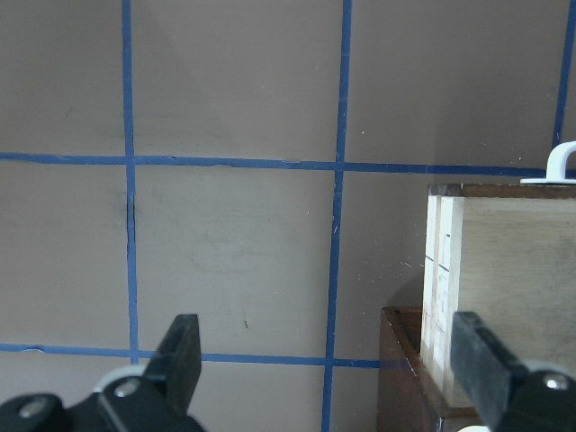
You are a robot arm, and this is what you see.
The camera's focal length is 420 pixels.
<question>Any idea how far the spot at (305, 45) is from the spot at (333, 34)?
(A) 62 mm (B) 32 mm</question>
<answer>B</answer>
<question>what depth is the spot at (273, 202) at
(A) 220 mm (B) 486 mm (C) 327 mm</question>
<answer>B</answer>
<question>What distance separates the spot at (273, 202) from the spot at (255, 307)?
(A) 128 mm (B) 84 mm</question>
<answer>A</answer>
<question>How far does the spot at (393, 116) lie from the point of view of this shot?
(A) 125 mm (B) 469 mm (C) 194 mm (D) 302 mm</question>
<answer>B</answer>
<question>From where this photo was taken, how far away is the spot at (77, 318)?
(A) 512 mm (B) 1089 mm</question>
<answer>A</answer>
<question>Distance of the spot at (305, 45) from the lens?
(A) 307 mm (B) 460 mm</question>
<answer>B</answer>
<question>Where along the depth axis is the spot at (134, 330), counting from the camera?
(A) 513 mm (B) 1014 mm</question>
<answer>A</answer>
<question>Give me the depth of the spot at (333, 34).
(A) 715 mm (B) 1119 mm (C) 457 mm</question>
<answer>C</answer>
